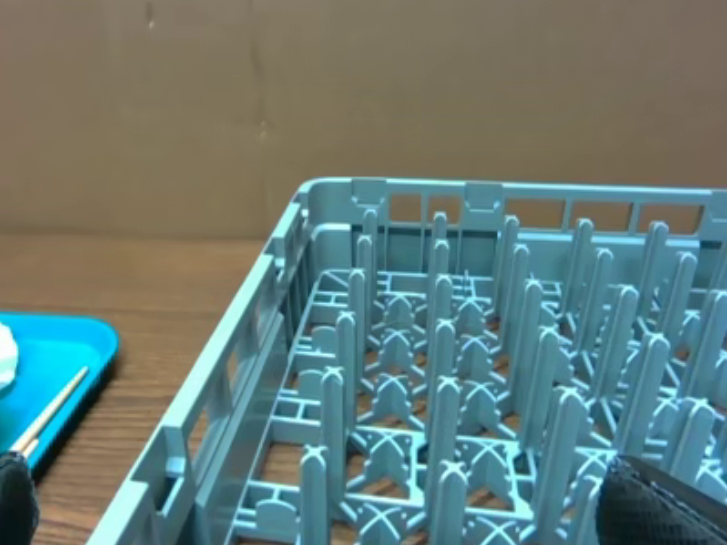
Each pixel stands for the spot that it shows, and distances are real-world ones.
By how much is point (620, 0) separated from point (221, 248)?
17.14 inches

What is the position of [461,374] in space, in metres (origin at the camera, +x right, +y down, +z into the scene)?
(0.065, 0.068, 0.403)

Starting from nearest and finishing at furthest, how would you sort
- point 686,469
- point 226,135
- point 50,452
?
1. point 686,469
2. point 50,452
3. point 226,135

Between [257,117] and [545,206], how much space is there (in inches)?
11.23

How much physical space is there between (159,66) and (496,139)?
1.098ft

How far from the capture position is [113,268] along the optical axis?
57.4 cm

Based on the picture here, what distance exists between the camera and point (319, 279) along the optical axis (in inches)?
19.68

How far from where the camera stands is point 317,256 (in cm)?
50.3

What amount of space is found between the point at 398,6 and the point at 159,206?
0.32 metres

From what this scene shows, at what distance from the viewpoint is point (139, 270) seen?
57.0 centimetres

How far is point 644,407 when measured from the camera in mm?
299

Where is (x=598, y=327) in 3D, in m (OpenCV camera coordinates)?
(0.158, 0.037, 0.415)

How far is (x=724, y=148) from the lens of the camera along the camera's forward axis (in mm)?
571

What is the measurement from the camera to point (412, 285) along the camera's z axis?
50.7 centimetres

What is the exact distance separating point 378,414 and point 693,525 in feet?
1.00

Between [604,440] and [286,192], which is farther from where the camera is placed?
[286,192]

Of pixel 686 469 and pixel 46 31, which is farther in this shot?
pixel 46 31

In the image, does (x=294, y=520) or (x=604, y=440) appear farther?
(x=604, y=440)

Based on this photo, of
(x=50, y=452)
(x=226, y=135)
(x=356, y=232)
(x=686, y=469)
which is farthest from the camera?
(x=226, y=135)

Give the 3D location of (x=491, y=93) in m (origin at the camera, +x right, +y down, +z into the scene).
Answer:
(0.117, -0.166, 0.560)

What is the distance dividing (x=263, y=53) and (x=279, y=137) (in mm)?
81

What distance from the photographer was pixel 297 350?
42.1cm

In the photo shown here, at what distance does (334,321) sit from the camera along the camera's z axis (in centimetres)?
46.5
